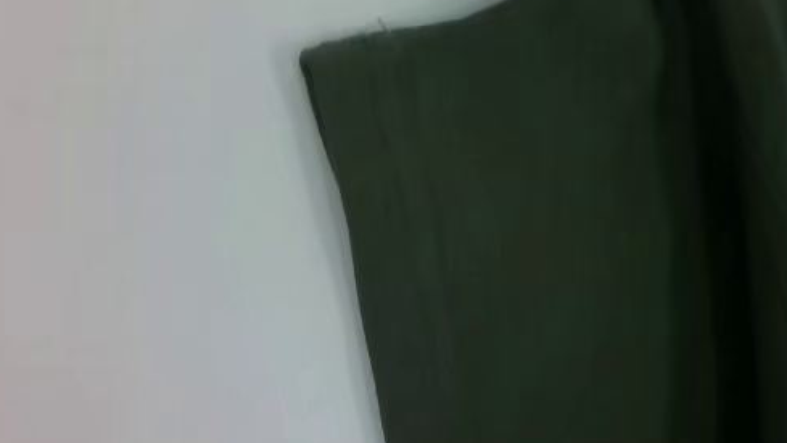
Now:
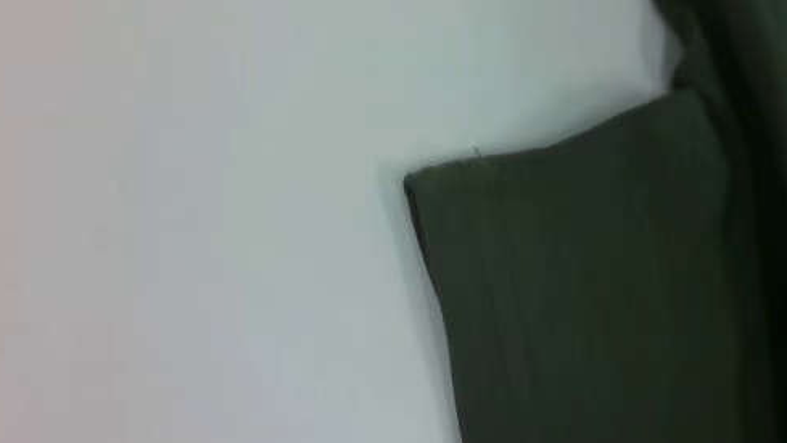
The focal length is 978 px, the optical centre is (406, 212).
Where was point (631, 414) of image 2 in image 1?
[553, 307]
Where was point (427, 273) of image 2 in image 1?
[327, 159]
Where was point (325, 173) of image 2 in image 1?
[209, 49]
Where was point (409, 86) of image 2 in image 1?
out of view
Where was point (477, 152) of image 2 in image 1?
[384, 25]
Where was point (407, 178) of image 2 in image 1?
[304, 54]
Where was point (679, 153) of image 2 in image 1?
[610, 25]
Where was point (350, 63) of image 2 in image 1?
out of view
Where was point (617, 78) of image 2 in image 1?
out of view
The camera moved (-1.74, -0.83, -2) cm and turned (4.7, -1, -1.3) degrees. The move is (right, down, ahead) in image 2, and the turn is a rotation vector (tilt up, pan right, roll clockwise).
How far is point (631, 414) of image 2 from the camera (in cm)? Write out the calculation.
Same point in image 1: (553, 307)
Lens distortion: small
Without the rotation = (553, 307) rotated by (-4.7, 1, 1.3) degrees = (569, 393)
Parallax in x = 569 - 631 = -62 px
Pixels from centre = 569 - 406 = 163 px
Depth = (focal length * move right - pixels from centre * move ahead) / parallax = (978 * (-1.74) - 163 * (-2)) / (-62) = (-1701.72 - (-326)) / (-62) = -1375.72 / (-62) = 22.2 cm
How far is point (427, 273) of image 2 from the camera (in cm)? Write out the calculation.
Same point in image 1: (327, 159)
Lens distortion: small
Without the rotation = (327, 159) rotated by (-4.7, 1, 1.3) degrees = (345, 238)
Parallax in x = 345 - 427 = -82 px
Pixels from centre = 345 - 406 = -61 px
Depth = (focal length * move right - pixels from centre * move ahead) / parallax = (978 * (-1.74) - (-61) * (-2)) / (-82) = (-1701.72 - 122) / (-82) = -1823.72 / (-82) = 22.2 cm
